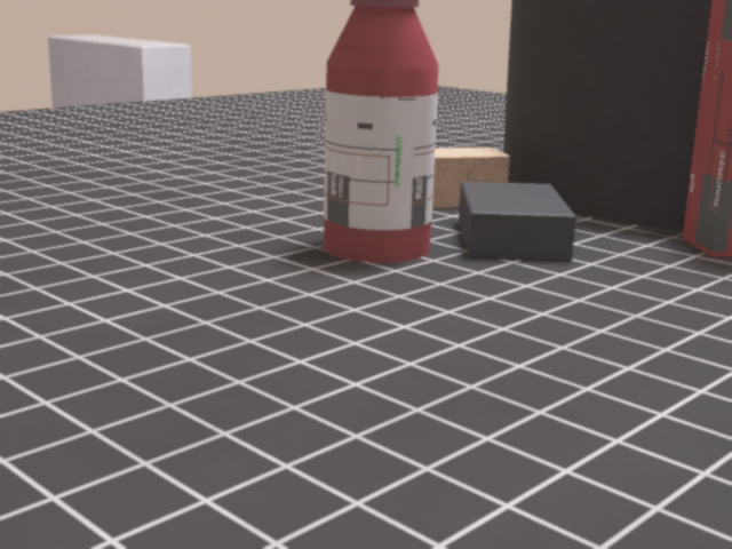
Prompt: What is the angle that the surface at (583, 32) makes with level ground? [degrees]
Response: 89

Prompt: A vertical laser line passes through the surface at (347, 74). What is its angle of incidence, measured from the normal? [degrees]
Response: 90

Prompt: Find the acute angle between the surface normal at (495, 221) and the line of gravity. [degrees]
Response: 90

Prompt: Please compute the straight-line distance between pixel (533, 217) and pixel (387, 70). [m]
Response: 0.09

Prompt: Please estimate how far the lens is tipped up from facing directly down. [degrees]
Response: 73

